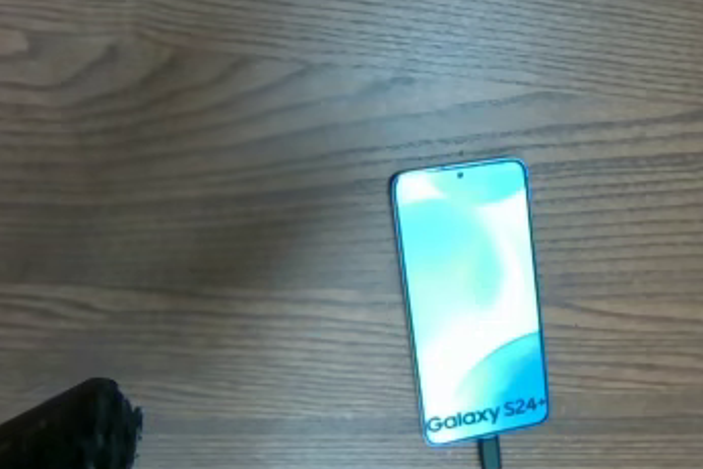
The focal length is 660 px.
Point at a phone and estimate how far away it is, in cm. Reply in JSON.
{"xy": [462, 214], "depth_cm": 36.2}
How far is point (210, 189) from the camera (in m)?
0.341
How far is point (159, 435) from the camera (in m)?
0.352
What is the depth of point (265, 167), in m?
0.345
